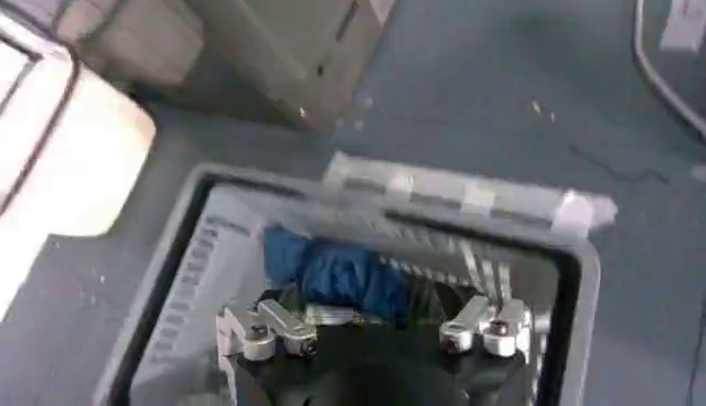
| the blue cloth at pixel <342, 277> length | 212 millimeters |
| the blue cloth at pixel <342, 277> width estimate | 82 millimeters |
